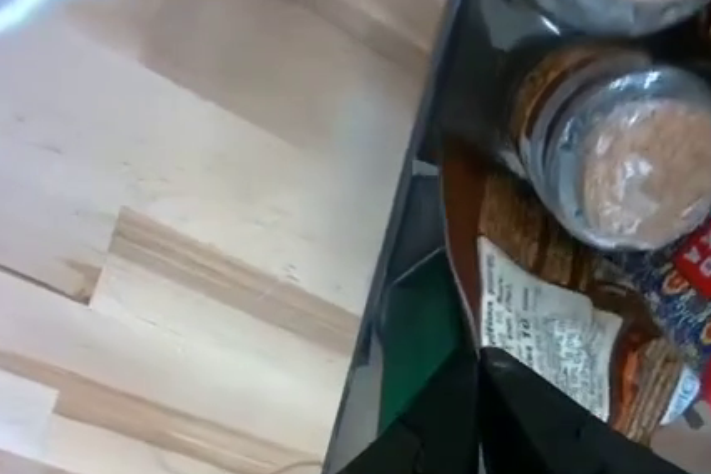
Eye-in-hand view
<question>Do the gripper's fingertips sit within 5 cm of the brown packet at (x=559, y=342), measured in a straight line?
(a) No
(b) Yes</question>
<answer>b</answer>
<question>Which direction, right or left, gets the white label at (x=493, y=329) over to the jar at (x=623, y=147)?
(a) left
(b) right</question>
<answer>b</answer>
<question>To reach the jar at (x=623, y=147), which vertical direction in the picture must the white label at (x=493, y=329) travel?
(a) down
(b) up</question>
<answer>b</answer>
